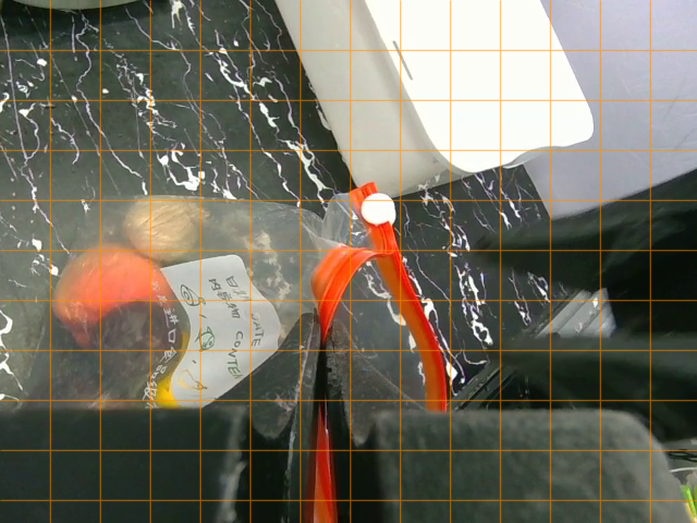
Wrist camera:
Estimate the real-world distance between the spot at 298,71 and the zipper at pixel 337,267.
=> 43.1 centimetres
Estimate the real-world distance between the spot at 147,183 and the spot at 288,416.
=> 36.1 centimetres
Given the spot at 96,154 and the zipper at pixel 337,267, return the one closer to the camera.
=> the zipper at pixel 337,267
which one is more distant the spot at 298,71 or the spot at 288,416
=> the spot at 298,71
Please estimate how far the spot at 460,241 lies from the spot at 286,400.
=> 54.5 centimetres
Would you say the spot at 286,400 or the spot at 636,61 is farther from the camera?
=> the spot at 636,61
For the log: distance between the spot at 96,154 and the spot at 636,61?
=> 66.6 centimetres
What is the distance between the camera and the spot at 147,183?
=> 38.5 centimetres
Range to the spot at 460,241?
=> 60.2 centimetres
